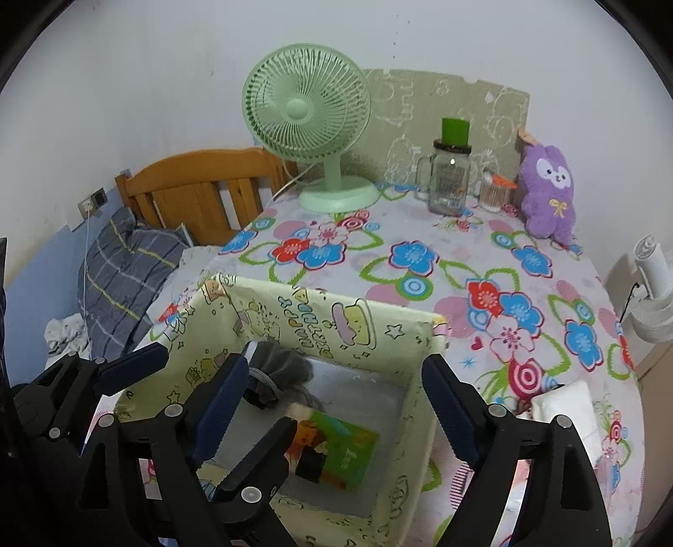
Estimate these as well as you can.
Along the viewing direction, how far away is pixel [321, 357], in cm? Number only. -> 23.0
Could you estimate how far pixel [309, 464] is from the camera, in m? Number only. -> 0.151
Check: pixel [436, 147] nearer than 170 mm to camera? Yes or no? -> no
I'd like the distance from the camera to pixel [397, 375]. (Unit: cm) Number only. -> 21.3
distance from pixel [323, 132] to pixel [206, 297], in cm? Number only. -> 30.6
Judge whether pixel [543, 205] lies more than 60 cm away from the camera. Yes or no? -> no
